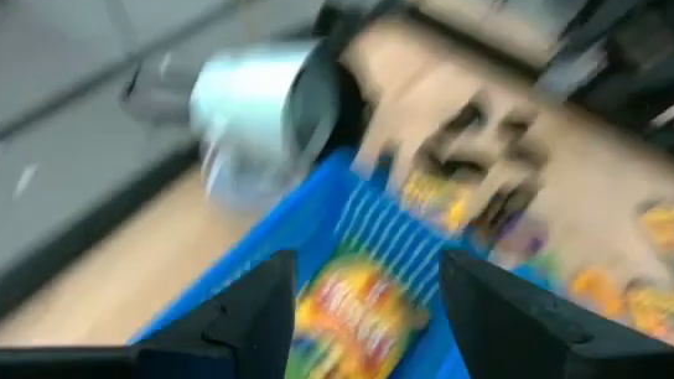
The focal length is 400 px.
[INFO] depth at point column 579, row 203: 51.6 centimetres
[INFO] camera range to point column 673, row 155: 57.6 centimetres
[INFO] measured depth of point column 502, row 249: 45.9 centimetres
[INFO] camera-to-point column 258, row 134 distance: 34.1 centimetres
[INFO] farther from viewpoint point column 70, row 258 vs point column 227, row 21: Point column 227, row 21
[INFO] sensor-to-point column 305, row 234 distance: 23.8 centimetres
[INFO] point column 227, row 21 distance from point column 305, row 234: 204.0 centimetres
